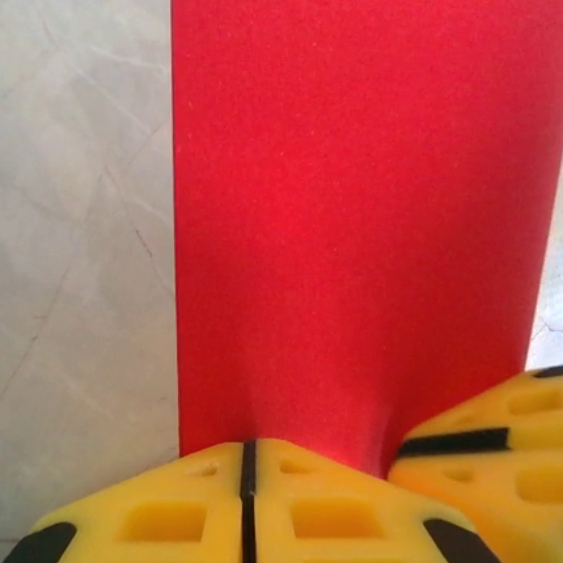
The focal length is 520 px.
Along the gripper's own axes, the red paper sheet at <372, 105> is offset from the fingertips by 0.022 meters to the right, 0.059 meters up and 0.024 meters forward.
